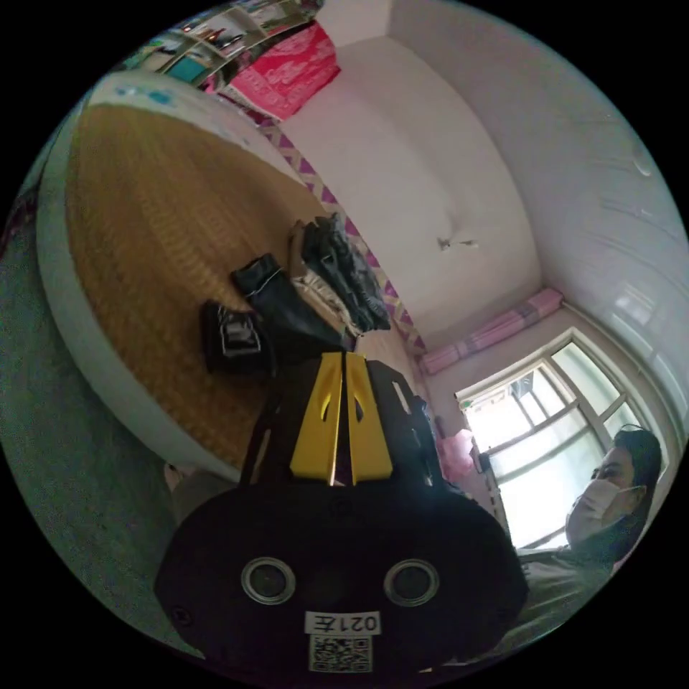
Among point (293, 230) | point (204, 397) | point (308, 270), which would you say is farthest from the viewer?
point (293, 230)

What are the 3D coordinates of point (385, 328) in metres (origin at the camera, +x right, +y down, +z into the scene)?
(0.140, -0.085, 0.750)

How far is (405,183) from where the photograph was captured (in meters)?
1.617

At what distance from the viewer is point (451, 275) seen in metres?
2.139

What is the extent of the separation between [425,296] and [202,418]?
99.76 inches

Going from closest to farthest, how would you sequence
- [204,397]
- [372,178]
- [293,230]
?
[204,397] → [293,230] → [372,178]

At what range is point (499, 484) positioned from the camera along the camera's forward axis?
1325mm

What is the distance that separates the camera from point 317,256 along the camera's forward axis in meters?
0.534

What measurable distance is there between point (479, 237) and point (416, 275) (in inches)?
35.99

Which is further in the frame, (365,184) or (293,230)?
(365,184)

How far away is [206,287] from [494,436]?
8.269 ft

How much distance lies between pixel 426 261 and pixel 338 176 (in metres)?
1.352

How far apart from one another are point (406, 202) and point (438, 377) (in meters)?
2.060

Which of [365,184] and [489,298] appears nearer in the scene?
[365,184]

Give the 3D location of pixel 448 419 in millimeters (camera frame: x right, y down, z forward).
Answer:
(1111, 758, 2003)

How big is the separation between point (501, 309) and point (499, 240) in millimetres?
940

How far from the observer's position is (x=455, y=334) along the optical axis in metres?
2.559

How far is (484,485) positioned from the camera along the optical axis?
1.308 m

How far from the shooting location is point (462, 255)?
1.988 metres

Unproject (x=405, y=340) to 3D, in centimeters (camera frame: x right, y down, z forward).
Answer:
(76.7, -13.6, 260.5)

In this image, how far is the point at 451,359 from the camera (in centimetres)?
235.6

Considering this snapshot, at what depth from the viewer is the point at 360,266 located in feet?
2.490
